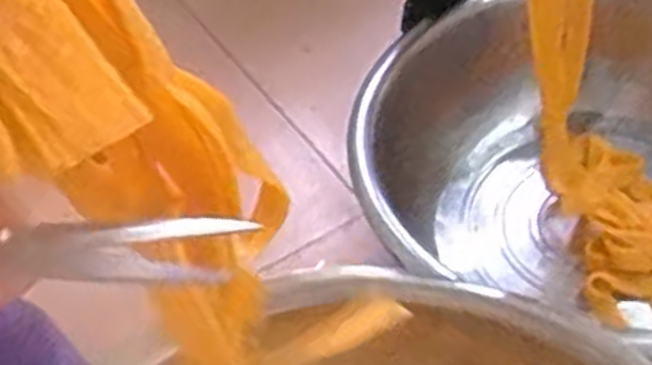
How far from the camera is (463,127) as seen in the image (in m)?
1.13

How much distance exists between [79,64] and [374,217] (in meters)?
0.62

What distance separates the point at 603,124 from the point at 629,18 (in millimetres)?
133

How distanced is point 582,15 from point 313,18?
646mm

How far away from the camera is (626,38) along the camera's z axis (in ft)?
3.75

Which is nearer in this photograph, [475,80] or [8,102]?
[8,102]

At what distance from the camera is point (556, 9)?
91.3 cm

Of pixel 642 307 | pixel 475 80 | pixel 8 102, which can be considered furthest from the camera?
pixel 475 80

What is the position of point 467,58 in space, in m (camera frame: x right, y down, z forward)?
(0.175, -0.152, 1.141)

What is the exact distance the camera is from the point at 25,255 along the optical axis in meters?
0.30

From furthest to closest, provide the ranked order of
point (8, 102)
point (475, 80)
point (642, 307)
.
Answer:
point (475, 80) → point (642, 307) → point (8, 102)

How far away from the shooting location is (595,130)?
1164mm

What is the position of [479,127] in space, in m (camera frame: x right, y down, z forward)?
(0.188, -0.067, 1.128)

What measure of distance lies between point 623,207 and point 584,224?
1.87 inches

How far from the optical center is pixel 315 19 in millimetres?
1493

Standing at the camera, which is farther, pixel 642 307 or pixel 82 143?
pixel 642 307

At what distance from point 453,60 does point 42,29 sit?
87.6 centimetres

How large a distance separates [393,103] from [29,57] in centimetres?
85.3

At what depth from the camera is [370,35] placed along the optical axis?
1481 millimetres

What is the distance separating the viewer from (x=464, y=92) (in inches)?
44.66

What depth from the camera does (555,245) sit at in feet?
3.48

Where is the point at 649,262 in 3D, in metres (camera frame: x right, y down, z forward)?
(0.349, 0.086, 0.985)
